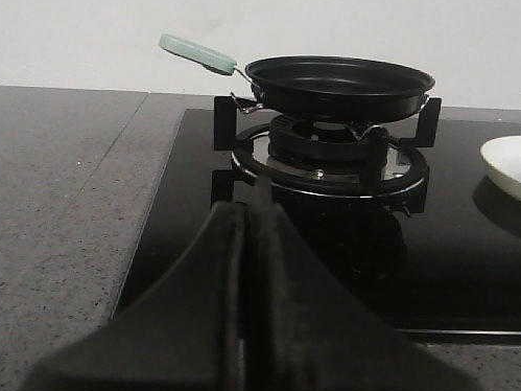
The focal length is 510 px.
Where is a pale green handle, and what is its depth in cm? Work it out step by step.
Location: (217, 62)
Endpoints: (159, 40), (234, 69)
Span in pixels = sqrt((234 - 159)^2 + (69 - 40)^2) = 80 px
Real span ≈ 6.5 cm
Depth = focal length * real span / span in pixels = 510 * 6.5 / 80 = 41.4 cm
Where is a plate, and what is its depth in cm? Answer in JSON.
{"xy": [517, 160], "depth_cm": 49.7}
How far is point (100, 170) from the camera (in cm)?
44.9
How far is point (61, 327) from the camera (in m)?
0.25
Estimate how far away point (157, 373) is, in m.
0.06
